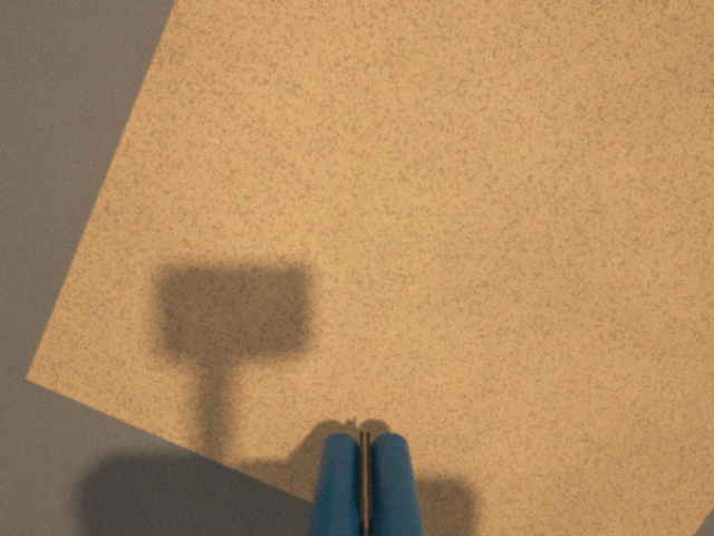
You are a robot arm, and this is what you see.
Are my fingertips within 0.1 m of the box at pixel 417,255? yep
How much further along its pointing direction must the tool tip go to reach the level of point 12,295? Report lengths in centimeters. About 5.1 cm, forward only.
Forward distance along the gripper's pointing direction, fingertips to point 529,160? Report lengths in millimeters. Around 19 mm to go.
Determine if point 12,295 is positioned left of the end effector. yep
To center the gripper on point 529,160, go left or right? Right.
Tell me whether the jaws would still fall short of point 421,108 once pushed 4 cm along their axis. nope
